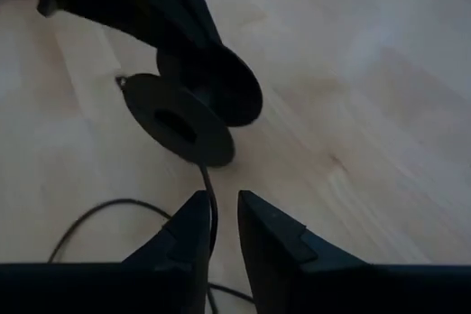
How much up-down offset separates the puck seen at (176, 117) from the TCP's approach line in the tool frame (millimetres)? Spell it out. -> up: eighteen millimetres
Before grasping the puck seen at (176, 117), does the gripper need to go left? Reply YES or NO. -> YES
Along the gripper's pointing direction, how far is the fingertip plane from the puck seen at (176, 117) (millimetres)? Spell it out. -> sixty millimetres
